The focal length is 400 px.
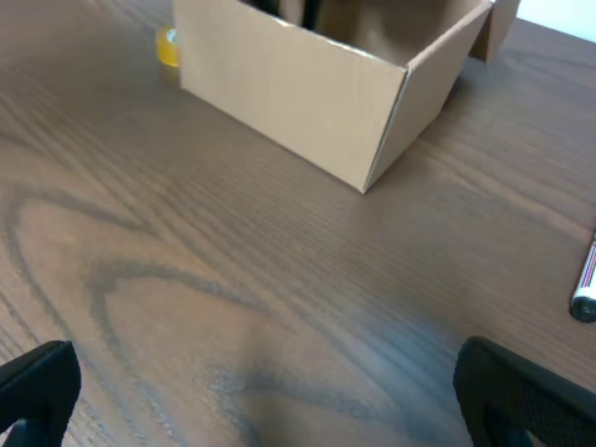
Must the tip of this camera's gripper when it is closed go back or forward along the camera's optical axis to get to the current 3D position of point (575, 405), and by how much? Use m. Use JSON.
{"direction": "back", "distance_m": 0.027}

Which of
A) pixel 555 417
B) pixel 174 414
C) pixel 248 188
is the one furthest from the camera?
pixel 248 188

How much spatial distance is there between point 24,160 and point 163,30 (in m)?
0.19

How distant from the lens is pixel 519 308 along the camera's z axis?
0.26 meters

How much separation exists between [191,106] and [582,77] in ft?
1.36

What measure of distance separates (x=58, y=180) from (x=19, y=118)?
0.282 ft

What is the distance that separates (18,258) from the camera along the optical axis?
0.750 feet

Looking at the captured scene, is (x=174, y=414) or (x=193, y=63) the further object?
(x=193, y=63)

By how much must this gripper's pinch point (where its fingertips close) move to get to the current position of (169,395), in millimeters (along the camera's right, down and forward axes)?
(-55, 51, 101)

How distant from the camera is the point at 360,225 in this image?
0.926ft

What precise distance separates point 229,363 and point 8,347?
117 mm

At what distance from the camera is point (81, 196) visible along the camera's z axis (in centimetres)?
26.5

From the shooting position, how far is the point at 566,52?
0.49 metres

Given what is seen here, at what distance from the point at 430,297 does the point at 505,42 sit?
1.255 feet

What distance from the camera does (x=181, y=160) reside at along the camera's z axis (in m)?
0.30

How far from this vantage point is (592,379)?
9.25 inches

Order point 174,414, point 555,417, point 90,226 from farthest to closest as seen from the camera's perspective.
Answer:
1. point 90,226
2. point 174,414
3. point 555,417

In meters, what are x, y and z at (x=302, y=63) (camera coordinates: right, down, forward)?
(0.002, -0.105, 0.266)

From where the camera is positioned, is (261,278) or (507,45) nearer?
(261,278)

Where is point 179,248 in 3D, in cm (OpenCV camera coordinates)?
(-7.5, 1.6, 25.0)

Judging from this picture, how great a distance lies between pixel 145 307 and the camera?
0.730ft

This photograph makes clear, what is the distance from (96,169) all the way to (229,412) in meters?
0.20

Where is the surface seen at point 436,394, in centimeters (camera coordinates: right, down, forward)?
(7.2, 8.9, 21.7)

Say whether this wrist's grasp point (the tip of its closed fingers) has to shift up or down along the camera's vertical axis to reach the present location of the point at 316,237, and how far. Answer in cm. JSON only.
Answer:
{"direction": "up", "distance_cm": 2.5}

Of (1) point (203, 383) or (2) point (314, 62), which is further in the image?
(2) point (314, 62)

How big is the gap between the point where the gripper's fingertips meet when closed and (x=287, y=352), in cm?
12.9

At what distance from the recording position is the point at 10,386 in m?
0.07
